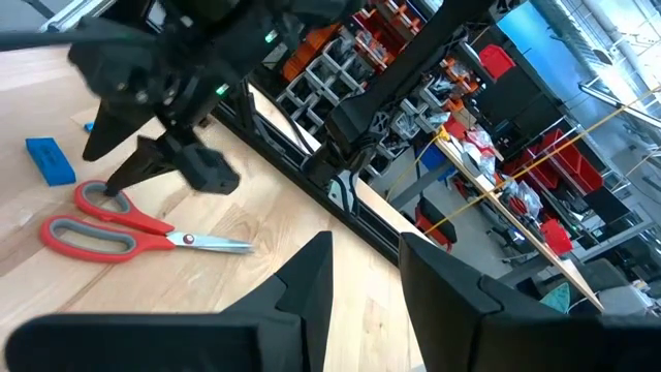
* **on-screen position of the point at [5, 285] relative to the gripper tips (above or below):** below
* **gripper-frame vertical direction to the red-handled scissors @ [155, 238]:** down
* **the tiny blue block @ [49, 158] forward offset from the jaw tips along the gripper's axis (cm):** 18.6
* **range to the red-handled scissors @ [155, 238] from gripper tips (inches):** 10.9
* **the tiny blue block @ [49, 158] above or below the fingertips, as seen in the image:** above
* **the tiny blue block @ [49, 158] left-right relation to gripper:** left
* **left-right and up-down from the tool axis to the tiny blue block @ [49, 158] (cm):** 26.3 left and 2.3 down
